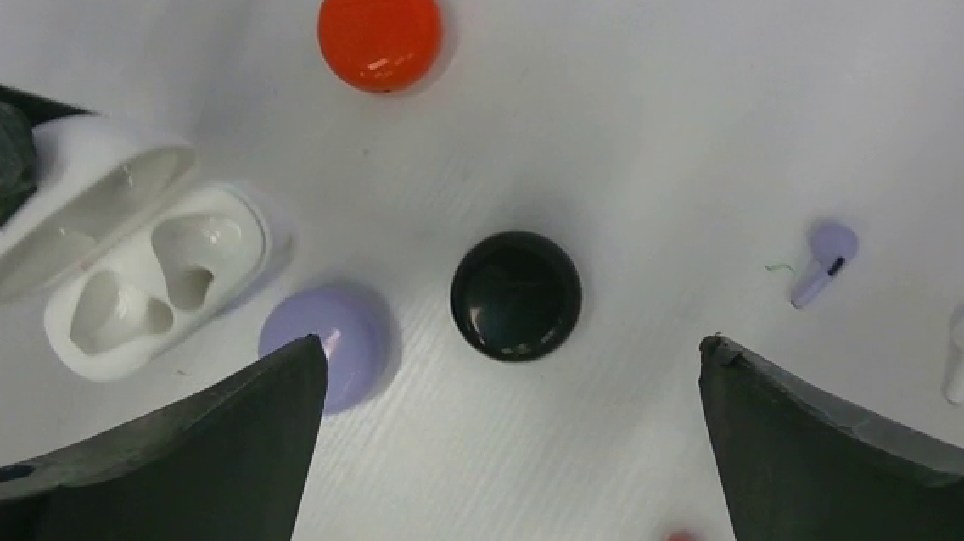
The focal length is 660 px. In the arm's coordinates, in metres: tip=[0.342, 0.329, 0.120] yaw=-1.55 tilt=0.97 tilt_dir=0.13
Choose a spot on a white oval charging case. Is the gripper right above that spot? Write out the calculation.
White oval charging case: pixel (140, 260)
Spot straight below the gripper: (549, 340)
Error right in the image: about -0.055 m
Error up in the image: about 0.016 m
Image right, in the arm's axes = (cos(yaw), sin(yaw)) = (cos(-1.55), sin(-1.55)) = (0.021, -1.000)
Image up, in the arm's axes = (-sin(yaw), cos(yaw)) = (1.000, 0.021)
Move = error right * image right + error up * image up = -0.055 * (0.021, -1.000) + 0.016 * (1.000, 0.021) = (0.015, 0.055) m
Goal = tip + move = (0.342, 0.329) + (0.015, 0.055) = (0.357, 0.384) m
Distance to move = sqrt(0.015^2 + 0.055^2) = 0.057 m
Lined up (within 0.02 m)? 0.057 >= 0.02, so no
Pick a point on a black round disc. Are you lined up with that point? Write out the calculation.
Black round disc: pixel (516, 294)
Spot straight below the gripper: (549, 340)
Error right in the image: about -0.012 m
Error up in the image: about 0.016 m
Image right, in the arm's axes = (cos(yaw), sin(yaw)) = (cos(-1.55), sin(-1.55)) = (0.021, -1.000)
Image up, in the arm's axes = (-sin(yaw), cos(yaw)) = (1.000, 0.021)
Move = error right * image right + error up * image up = -0.012 * (0.021, -1.000) + 0.016 * (1.000, 0.021) = (0.016, 0.012) m
Goal = tip + move = (0.342, 0.329) + (0.016, 0.012) = (0.358, 0.341) m
Distance to move = sqrt(0.016^2 + 0.012^2) = 0.02000 m
Lined up (within 0.02 m)? 0.02000 >= 0.02, so no
